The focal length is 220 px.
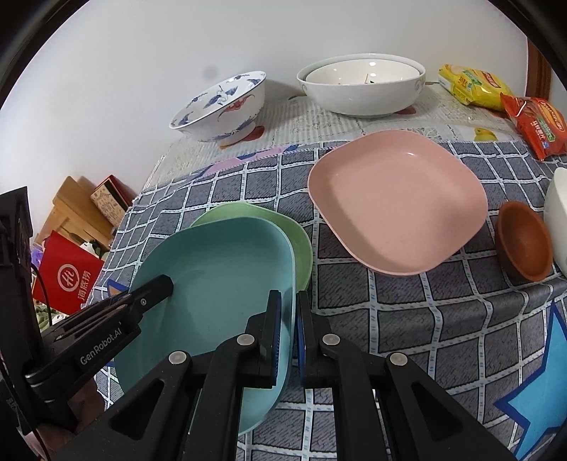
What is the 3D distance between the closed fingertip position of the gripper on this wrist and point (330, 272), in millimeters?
45

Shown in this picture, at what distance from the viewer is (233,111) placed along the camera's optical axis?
254 mm

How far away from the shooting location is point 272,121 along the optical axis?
1.098 ft

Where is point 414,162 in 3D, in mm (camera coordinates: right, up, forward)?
(128, 80, 183)

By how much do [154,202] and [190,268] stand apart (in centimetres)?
21.5

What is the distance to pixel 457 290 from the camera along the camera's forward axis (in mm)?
123

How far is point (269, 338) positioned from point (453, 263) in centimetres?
15.1

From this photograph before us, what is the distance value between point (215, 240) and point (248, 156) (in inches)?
6.03

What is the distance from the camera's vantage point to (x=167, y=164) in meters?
0.38

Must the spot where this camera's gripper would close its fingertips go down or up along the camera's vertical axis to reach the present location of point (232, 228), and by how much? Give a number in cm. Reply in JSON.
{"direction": "up", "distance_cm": 4.6}

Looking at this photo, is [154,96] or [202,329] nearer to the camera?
[202,329]

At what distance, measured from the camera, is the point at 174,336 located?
0.496ft

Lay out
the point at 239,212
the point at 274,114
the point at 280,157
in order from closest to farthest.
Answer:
1. the point at 239,212
2. the point at 280,157
3. the point at 274,114

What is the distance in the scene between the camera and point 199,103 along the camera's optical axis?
1.115 ft

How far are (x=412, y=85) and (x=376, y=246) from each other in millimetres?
212

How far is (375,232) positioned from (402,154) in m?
0.10

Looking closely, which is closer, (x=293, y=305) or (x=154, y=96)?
(x=293, y=305)

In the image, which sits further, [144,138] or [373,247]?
[144,138]

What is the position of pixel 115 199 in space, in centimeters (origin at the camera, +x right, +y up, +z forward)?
(-56.9, 14.1, 54.7)

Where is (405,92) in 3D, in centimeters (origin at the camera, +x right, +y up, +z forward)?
(14.2, 18.1, 19.0)

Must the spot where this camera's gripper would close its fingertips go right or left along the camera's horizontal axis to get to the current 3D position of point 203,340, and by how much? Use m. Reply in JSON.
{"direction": "left", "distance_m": 0.065}

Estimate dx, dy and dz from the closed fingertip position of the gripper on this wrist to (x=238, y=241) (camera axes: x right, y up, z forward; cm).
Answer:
(-3.7, 3.7, 2.9)

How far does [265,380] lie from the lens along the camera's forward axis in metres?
0.07

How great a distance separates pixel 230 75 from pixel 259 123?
0.462ft

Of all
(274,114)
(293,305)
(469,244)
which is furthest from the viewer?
(274,114)

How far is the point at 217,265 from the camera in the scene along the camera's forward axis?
166 millimetres

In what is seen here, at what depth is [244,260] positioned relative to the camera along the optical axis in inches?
6.18
